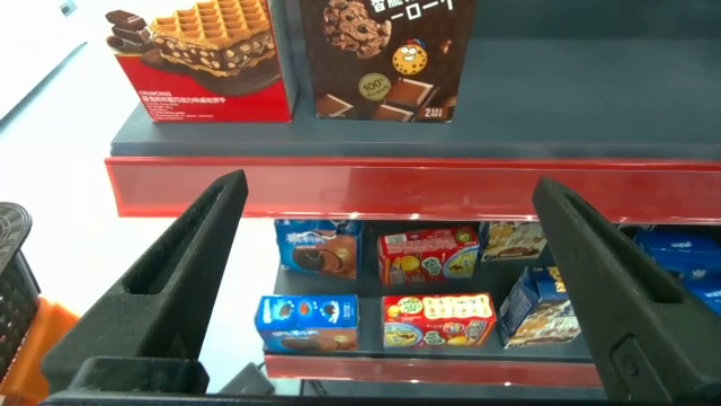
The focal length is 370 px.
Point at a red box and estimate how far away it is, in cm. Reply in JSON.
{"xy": [428, 254], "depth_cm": 53.0}
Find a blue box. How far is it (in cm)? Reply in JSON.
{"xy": [306, 321], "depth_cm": 47.0}
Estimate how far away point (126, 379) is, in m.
0.063
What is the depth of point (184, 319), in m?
0.084
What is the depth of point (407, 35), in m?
0.194
